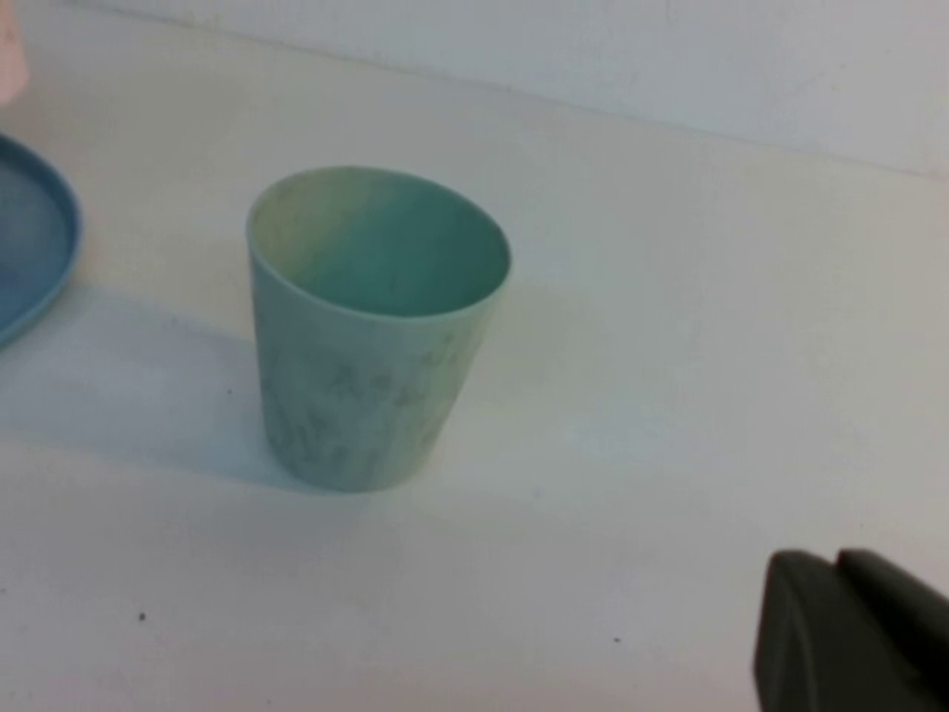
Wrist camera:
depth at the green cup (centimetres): 24.1
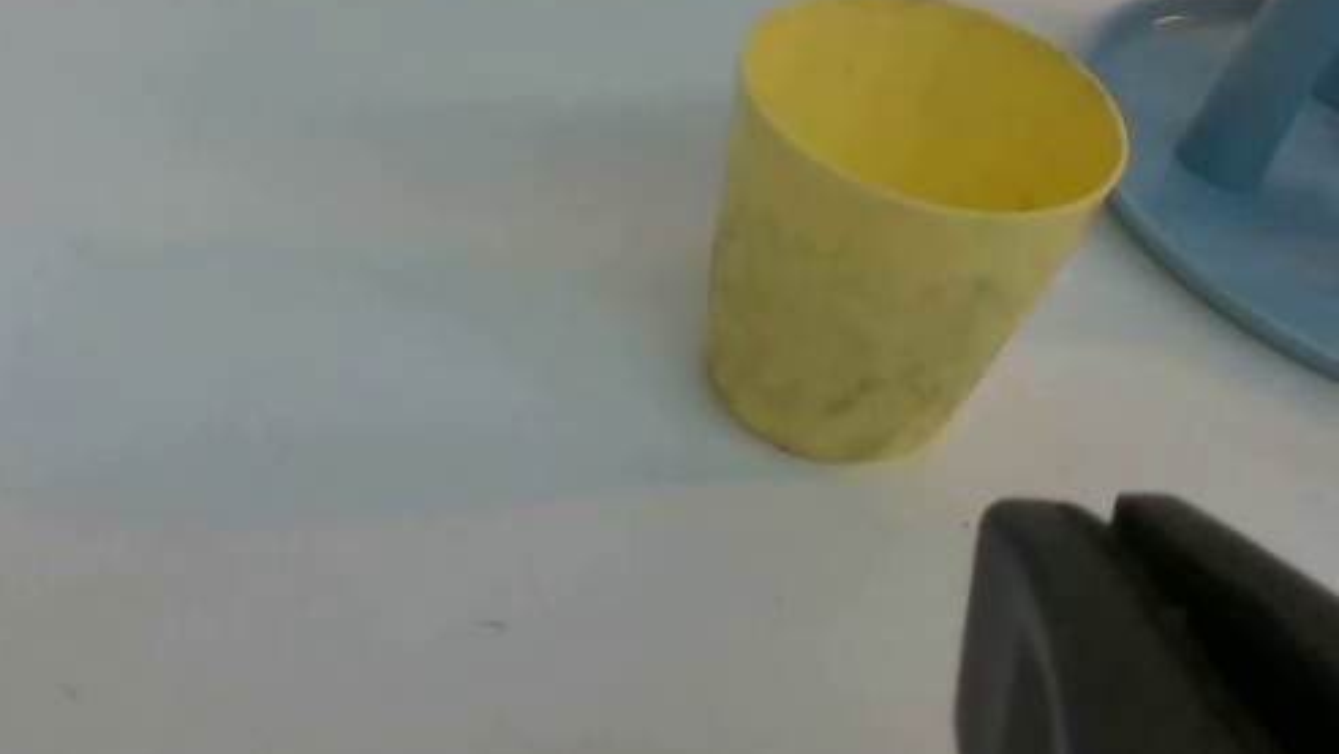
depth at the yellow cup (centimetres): 31.5
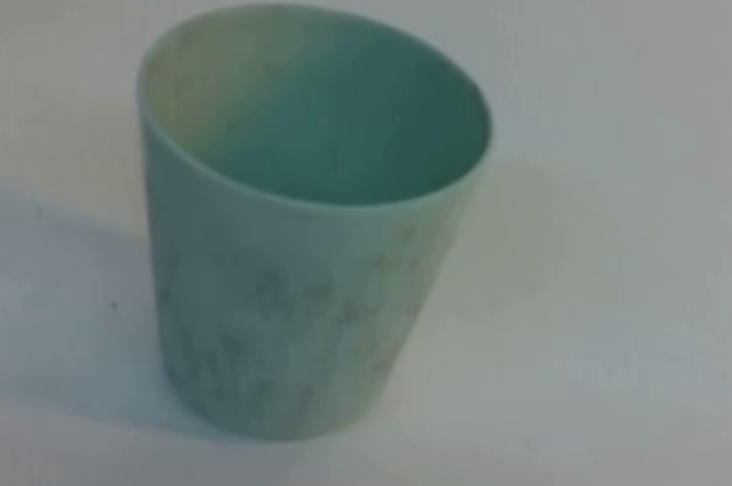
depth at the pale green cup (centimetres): 24.0
